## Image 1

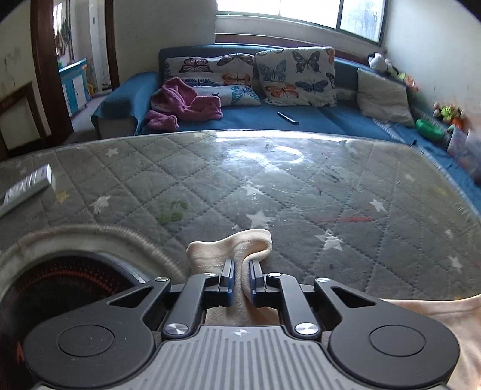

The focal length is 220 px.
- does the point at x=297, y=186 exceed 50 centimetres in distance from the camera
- Nope
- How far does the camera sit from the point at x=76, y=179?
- Looks like 23.8 centimetres.
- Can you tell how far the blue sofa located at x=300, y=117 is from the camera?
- I'd estimate 119.0 centimetres.
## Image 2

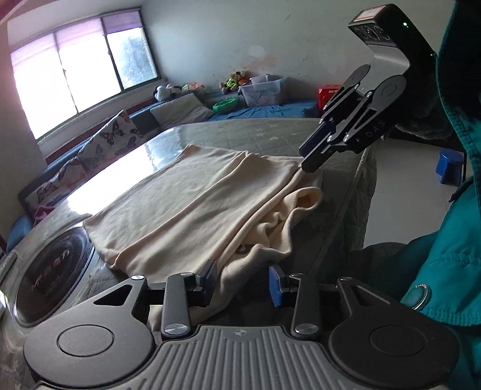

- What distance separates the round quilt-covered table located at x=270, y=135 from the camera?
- 43.6 centimetres.
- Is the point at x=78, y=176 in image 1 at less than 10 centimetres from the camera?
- Nope
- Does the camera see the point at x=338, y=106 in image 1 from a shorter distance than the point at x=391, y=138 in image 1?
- Nope
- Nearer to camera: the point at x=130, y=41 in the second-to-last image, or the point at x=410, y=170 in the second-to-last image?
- That's the point at x=410, y=170 in the second-to-last image.
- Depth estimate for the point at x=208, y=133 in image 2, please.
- About 55.9 centimetres.
